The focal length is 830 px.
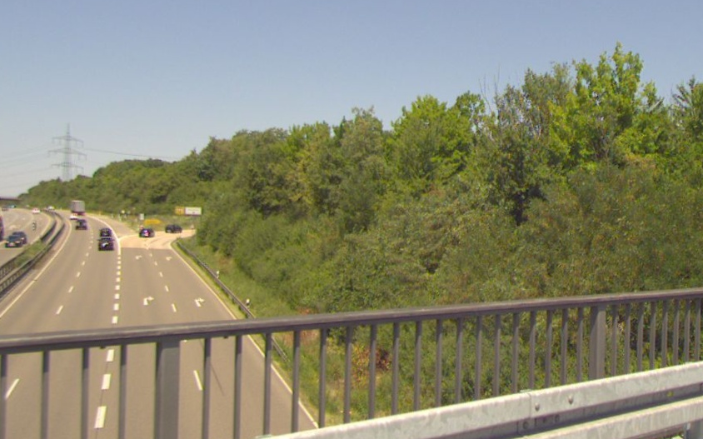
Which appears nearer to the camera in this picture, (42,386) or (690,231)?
(690,231)

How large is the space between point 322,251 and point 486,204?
20950 millimetres

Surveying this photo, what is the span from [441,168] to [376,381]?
28697 mm

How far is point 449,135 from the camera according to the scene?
7247cm

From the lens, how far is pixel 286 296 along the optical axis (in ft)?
202

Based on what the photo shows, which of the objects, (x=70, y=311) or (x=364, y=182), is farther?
(x=364, y=182)

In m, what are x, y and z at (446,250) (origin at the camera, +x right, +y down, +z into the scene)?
(4.64, 1.40, 39.36)

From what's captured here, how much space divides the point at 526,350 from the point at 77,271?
207 ft

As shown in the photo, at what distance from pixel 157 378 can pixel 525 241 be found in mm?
17389

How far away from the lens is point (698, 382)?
23919mm

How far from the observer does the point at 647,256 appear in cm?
3089

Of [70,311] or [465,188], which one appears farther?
[70,311]

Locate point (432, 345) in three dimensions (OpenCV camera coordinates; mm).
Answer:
(3665, 5374, 36582)

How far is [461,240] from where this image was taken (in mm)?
39613

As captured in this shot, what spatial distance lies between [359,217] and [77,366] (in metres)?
27.1

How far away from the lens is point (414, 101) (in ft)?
242

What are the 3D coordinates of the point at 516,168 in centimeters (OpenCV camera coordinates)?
(859, -256, 4213)

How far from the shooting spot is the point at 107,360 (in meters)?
42.2

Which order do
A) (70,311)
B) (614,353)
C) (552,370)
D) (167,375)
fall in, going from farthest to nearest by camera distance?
(70,311) > (167,375) > (552,370) > (614,353)

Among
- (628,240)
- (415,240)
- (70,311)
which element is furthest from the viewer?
(70,311)

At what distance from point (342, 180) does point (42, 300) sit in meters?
24.2

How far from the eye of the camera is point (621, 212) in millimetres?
31804

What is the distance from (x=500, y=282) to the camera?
33337mm
